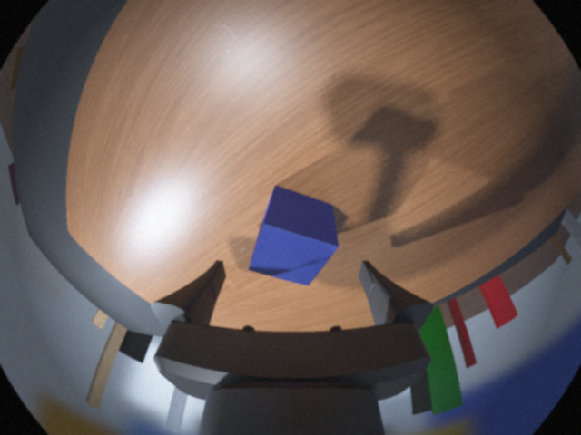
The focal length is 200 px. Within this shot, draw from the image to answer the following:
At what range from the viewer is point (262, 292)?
0.182 m

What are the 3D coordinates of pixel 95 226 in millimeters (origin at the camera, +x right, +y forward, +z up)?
(-220, 153, -10)

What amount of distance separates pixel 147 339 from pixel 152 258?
196.3cm

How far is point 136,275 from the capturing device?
201 mm

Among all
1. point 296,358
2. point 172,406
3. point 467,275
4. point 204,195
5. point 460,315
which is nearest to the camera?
point 296,358

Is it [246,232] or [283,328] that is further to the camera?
[283,328]

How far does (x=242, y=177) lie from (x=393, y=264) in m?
0.131

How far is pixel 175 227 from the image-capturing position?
0.139 m

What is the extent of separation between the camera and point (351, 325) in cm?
22.5

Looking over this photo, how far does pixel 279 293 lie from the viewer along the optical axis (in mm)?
181

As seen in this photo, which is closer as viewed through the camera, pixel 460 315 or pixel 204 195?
pixel 204 195

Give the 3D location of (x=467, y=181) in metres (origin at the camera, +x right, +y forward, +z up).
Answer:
(0.116, 0.096, 0.024)

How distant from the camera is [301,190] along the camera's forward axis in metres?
0.112

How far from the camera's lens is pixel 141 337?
49.31 inches

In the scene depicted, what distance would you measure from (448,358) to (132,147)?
3.022m

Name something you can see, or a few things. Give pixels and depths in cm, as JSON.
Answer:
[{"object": "block", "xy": [294, 237], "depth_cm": 8.7}]

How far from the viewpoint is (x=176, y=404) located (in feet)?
2.869

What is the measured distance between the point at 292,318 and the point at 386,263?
0.130 metres
